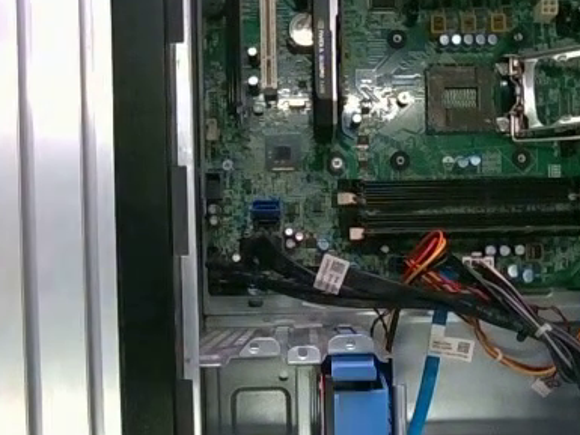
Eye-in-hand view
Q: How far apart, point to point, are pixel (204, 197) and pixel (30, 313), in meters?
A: I get 0.138 meters.
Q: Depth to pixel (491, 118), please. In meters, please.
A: It's roughly 0.366 meters from the lens.
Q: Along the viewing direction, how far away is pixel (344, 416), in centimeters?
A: The depth is 21.8 centimeters.
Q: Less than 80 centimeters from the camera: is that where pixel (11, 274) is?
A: yes
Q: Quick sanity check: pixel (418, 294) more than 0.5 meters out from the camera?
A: no
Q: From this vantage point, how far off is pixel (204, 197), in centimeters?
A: It's about 36.0 centimeters away.
